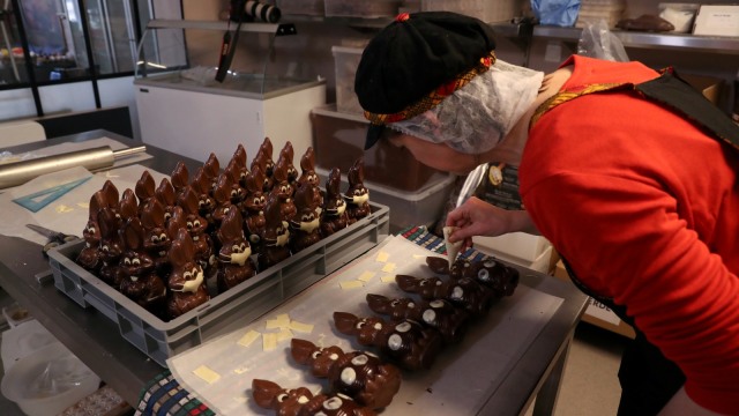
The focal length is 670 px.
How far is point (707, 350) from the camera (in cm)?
84.4
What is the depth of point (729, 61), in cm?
192.8
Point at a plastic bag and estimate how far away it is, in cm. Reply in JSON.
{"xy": [601, 43], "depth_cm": 185.8}
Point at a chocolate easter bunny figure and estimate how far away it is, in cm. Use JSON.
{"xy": [350, 372], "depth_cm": 98.8}
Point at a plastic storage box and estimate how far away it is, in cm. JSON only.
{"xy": [222, 304], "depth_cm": 110.0}
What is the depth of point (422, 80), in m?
0.959
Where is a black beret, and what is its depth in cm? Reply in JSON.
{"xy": [418, 59], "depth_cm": 94.5}
